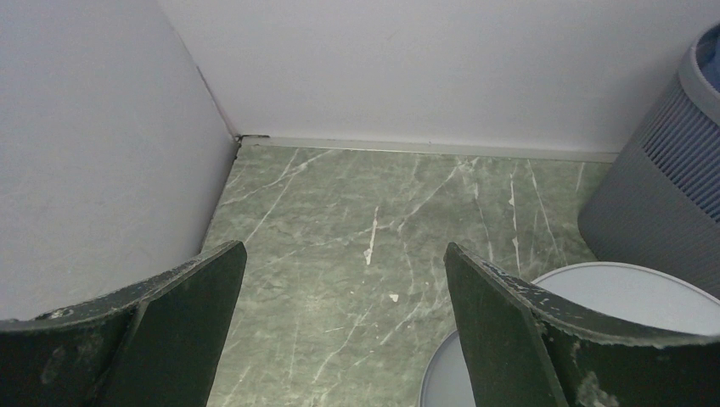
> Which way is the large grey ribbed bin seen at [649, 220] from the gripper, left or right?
Right.
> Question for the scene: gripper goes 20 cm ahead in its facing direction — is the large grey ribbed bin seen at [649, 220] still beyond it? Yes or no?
No.
